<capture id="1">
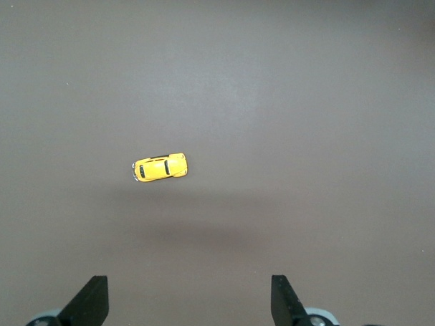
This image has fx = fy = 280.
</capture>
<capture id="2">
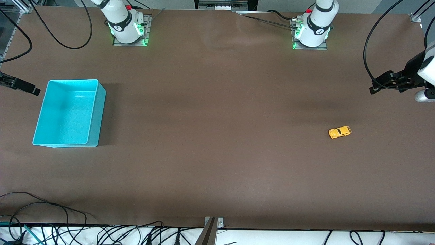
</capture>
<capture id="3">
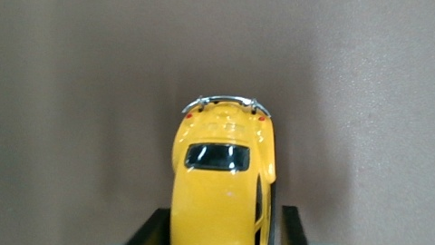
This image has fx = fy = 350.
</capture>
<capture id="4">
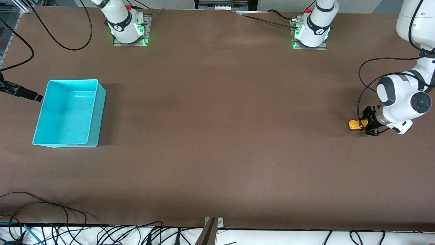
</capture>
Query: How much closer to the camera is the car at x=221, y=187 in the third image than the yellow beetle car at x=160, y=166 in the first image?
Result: 412 mm
